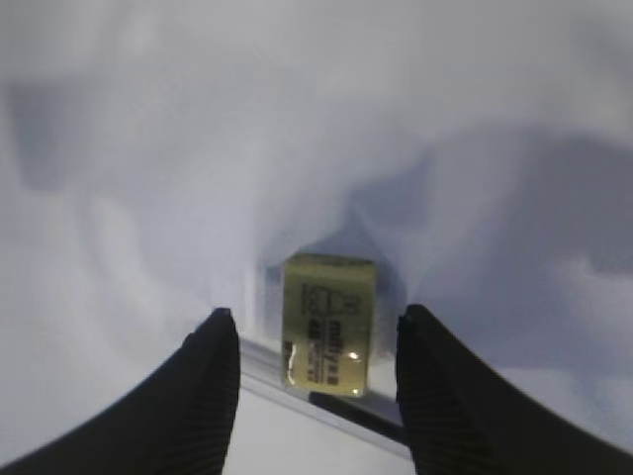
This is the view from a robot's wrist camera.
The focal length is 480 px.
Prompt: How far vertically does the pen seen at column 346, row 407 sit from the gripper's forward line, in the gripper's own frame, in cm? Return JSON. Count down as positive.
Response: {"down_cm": 2.9}

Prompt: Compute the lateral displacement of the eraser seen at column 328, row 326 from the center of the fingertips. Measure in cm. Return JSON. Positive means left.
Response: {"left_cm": -0.3}

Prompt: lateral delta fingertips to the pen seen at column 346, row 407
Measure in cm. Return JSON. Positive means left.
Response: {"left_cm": -0.9}

